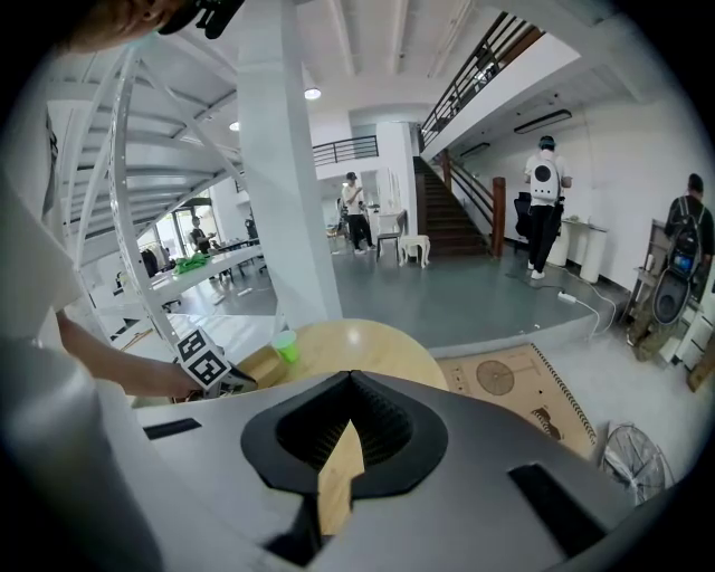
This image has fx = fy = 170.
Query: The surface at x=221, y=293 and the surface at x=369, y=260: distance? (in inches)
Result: 106.7 in
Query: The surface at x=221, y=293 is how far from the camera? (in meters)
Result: 2.553 m
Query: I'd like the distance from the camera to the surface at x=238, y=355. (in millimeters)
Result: 659 mm
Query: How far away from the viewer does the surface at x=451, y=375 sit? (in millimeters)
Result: 864 mm
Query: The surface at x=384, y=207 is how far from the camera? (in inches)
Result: 149.4 in
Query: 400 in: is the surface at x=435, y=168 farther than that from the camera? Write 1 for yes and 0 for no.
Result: 0
